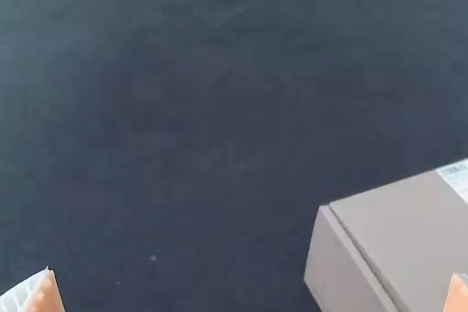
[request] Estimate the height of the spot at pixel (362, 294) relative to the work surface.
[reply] 77 mm.
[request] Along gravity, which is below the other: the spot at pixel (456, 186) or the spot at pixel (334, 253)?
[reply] The spot at pixel (334, 253).
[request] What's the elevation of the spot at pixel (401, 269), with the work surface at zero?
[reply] 96 mm.
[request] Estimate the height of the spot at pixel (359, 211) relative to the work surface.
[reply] 93 mm.
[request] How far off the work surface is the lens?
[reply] 330 mm.
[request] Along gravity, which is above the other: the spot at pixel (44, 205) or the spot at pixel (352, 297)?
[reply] The spot at pixel (352, 297).
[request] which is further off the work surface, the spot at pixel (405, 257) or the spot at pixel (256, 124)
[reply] The spot at pixel (405, 257).
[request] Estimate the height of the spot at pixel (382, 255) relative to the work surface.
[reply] 95 mm.
